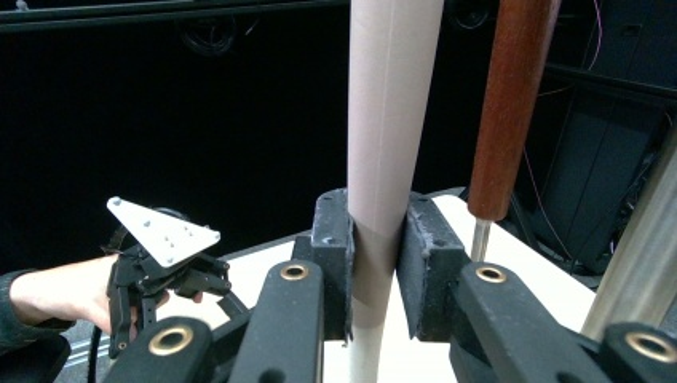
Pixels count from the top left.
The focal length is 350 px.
[request] closer to camera: the brown-handled utensil @ column 513, row 104 or the beige ladle @ column 387, row 120?
[reply] the beige ladle
[request] Assess if the point at column 324, row 123 is at a larger distance from the camera than the point at column 382, row 133. Reply YES or NO.
[reply] YES
[request] How much extra distance from the camera does the point at column 550, row 249 have compared with the point at column 270, row 80 in cm?
[reply] approx. 41.7 cm
